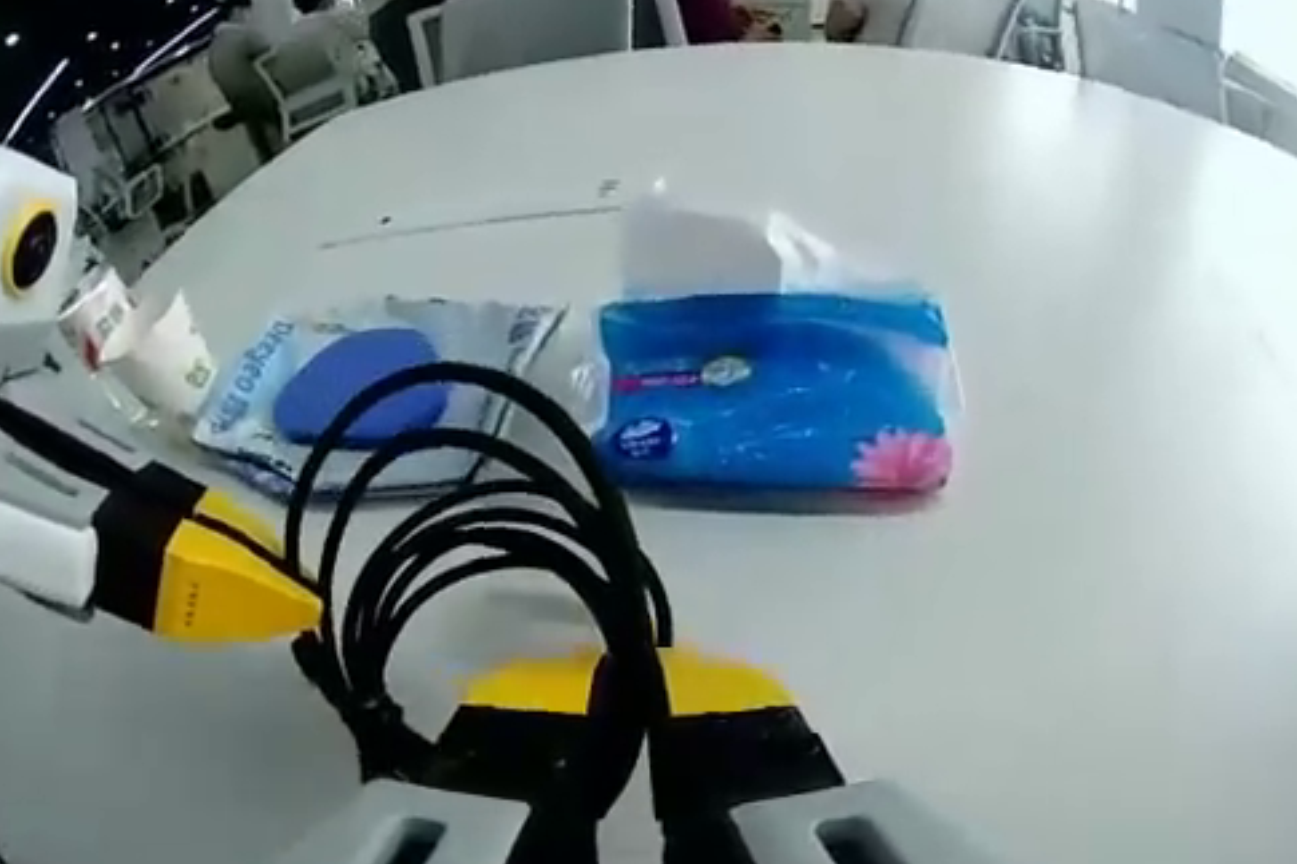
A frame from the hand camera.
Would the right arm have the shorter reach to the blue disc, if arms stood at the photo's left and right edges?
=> No
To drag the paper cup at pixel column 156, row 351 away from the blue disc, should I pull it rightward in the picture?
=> No
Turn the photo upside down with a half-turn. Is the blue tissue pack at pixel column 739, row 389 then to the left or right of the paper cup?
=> Left
